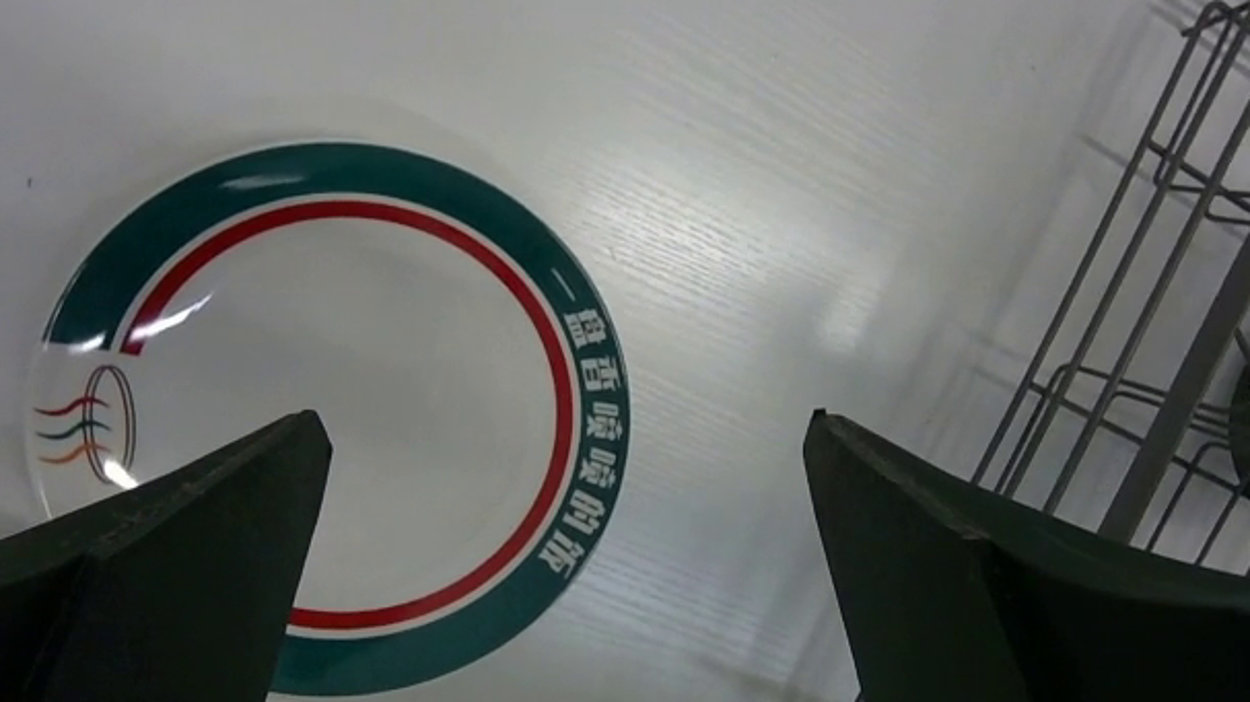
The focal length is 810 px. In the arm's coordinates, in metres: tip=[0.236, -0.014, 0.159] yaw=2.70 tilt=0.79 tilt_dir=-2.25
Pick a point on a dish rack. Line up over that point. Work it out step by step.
Dish rack: at (1178, 503)
Where the gripper would land: (483, 334)
Gap right in the picture ≈ 0.325 m
Gap up in the picture ≈ -0.092 m
Picture right, in the arm's axes = (cos(yaw), sin(yaw)) = (cos(2.70), sin(2.70)) = (-0.904, 0.427)
Picture up, in the arm's axes = (-sin(yaw), cos(yaw)) = (-0.427, -0.904)
Move = gap right × picture right + gap up × picture up = 0.325 × (-0.904, 0.427) + (-0.092) × (-0.427, -0.904) = (-0.255, 0.222) m
Goal = tip + move = (0.236, -0.014) + (-0.255, 0.222) = (-0.019, 0.208) m
Distance to move = √((-0.255)² + 0.222²) = 0.338 m
Lined up before the move (within 0.02 m)? 0.338 ≥ 0.02, so no
